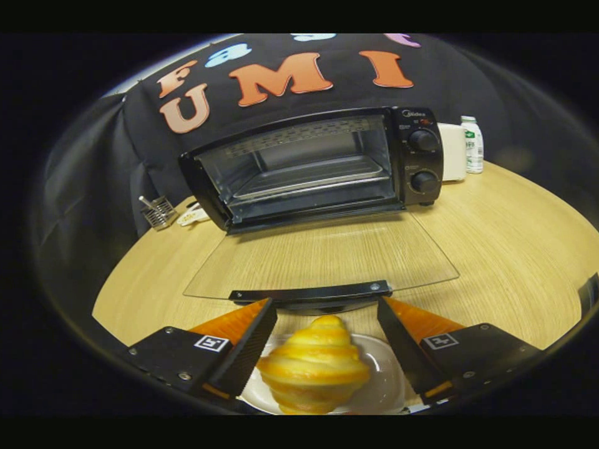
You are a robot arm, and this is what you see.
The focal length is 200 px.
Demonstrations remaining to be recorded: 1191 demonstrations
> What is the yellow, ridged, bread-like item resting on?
A white plate.
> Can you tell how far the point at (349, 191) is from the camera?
It's roughly 0.287m from the lens.
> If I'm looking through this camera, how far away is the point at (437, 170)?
About 0.216m.
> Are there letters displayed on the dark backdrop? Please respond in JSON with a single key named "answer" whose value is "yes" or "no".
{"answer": "yes"}
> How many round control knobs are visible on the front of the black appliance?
Two knobs.
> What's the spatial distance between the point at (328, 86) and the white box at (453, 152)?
Just about 0.517m.
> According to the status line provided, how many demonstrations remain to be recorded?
1191 demonstrations.
